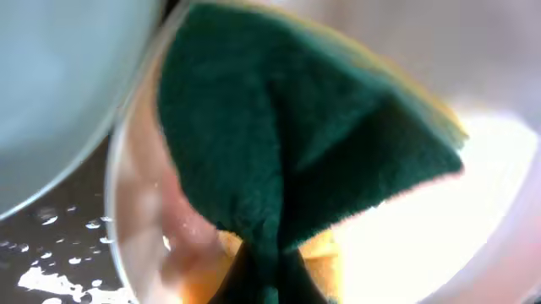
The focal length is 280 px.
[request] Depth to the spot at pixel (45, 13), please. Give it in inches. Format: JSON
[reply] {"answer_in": 2.9}
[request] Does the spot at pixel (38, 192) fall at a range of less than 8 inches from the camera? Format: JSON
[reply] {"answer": true}
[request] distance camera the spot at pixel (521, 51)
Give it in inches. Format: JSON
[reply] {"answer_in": 3.9}
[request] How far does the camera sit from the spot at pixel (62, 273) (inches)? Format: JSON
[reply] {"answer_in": 4.0}
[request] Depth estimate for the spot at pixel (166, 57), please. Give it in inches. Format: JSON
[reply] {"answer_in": 3.1}
